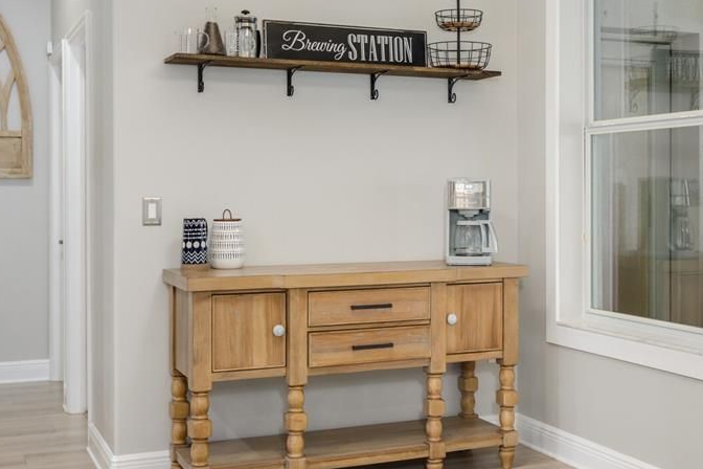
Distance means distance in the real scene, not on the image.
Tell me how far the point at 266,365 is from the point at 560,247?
4.59 ft

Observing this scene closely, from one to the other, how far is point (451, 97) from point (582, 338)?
123 centimetres

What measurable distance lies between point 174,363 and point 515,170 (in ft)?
5.88

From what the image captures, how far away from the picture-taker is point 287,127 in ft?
13.6

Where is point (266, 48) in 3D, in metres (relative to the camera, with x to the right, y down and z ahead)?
(-0.35, -0.76, 4.01)

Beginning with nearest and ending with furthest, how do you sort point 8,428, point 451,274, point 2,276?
1. point 451,274
2. point 8,428
3. point 2,276

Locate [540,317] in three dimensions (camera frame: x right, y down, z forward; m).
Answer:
(0.85, 0.37, 4.33)

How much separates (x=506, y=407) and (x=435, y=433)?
1.15ft

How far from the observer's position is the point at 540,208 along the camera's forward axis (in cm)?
433

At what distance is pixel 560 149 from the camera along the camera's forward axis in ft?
13.7

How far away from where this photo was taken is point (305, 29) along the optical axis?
13.3 ft

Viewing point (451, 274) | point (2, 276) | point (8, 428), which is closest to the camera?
point (451, 274)

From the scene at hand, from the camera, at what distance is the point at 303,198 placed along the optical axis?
4.19 m

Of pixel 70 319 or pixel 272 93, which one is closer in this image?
pixel 272 93

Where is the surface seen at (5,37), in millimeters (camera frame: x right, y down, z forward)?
(-2138, -1223, 6117)

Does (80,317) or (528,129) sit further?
(80,317)

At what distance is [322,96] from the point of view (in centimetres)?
421

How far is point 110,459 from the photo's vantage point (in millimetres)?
3990

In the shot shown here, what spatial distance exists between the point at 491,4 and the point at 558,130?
724 millimetres

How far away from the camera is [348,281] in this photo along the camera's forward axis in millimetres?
3735

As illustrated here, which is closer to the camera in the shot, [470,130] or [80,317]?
[470,130]

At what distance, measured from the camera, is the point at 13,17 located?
242 inches

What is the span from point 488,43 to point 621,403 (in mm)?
1716
